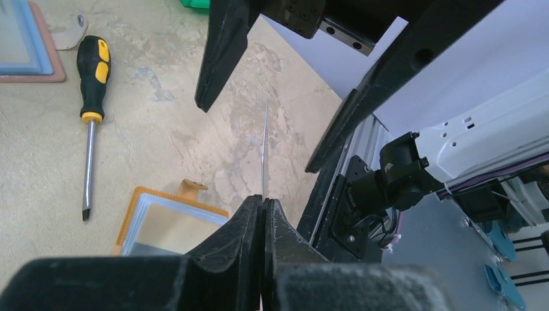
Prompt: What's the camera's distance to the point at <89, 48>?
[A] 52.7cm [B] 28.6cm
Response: B

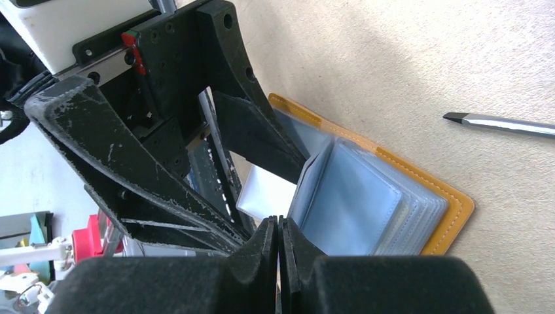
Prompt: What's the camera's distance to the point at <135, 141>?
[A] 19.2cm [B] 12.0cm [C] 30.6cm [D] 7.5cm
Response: B

